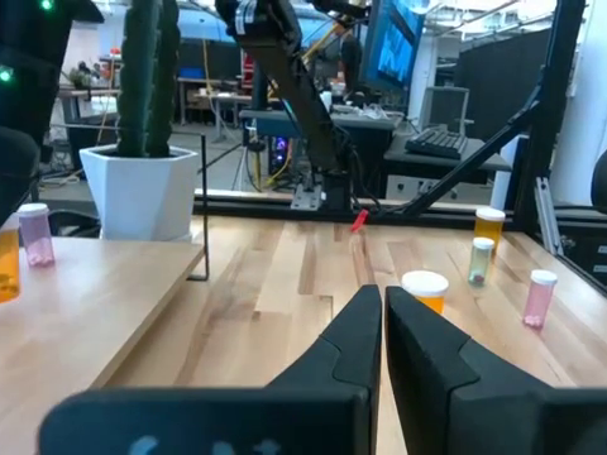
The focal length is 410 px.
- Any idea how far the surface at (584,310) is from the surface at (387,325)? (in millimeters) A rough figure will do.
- approximately 574 mm
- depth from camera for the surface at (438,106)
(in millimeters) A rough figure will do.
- approximately 2540 mm
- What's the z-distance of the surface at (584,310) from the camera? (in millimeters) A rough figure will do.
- approximately 523 mm
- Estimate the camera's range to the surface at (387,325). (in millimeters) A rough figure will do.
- approximately 92 mm
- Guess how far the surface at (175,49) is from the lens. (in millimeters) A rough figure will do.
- approximately 669 mm
